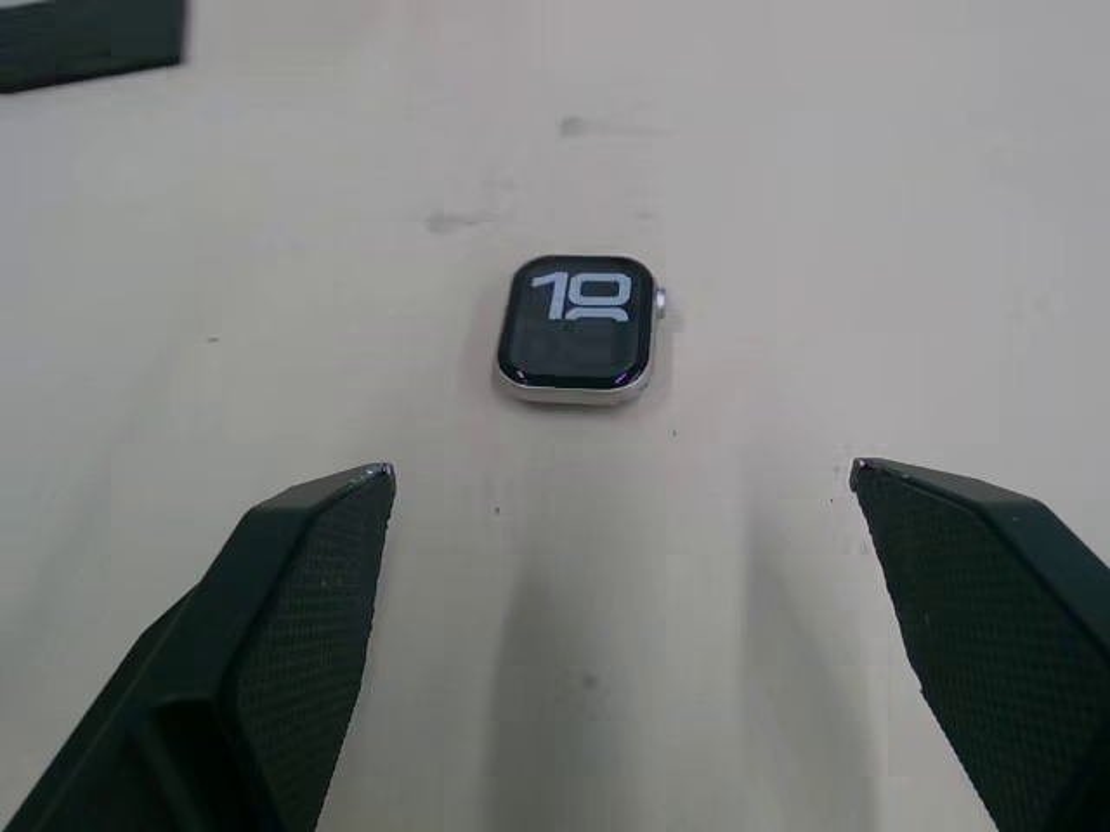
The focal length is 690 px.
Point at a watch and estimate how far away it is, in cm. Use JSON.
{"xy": [583, 316], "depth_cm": 15.7}
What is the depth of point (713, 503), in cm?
14.0
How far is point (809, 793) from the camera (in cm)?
11.2
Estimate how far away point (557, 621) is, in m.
0.129
